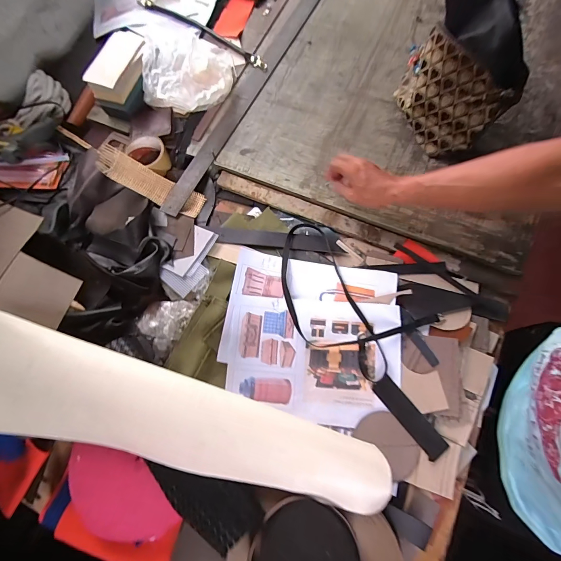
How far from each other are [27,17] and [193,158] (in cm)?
59.4

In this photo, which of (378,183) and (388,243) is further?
(388,243)

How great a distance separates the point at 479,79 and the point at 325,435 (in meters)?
0.651

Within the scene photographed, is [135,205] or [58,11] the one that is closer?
[135,205]

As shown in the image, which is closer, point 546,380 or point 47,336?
point 546,380

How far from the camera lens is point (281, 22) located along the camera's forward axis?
2.793 ft

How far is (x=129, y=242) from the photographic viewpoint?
0.626 meters

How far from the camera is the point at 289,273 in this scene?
1.961 feet

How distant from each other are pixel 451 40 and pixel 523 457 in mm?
689

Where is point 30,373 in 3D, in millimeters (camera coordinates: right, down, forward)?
(-390, 144, 464)

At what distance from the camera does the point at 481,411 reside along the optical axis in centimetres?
53.8

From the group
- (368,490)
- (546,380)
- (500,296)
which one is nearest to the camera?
(546,380)

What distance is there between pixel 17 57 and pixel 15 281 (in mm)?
685

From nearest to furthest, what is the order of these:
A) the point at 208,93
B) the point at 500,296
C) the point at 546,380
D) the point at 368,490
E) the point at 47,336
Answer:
the point at 546,380
the point at 368,490
the point at 47,336
the point at 500,296
the point at 208,93

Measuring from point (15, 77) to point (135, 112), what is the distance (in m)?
0.396

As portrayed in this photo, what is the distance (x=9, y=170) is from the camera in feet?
2.249

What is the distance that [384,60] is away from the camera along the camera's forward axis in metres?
0.776

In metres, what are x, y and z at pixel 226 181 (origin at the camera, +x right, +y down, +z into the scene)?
(-0.123, -0.223, 0.703)

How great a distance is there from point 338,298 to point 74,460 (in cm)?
51.3

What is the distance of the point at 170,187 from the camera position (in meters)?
0.683

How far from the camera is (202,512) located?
432 mm

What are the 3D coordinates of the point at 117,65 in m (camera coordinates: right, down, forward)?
(-0.361, -0.473, 0.682)

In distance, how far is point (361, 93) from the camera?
2.526ft
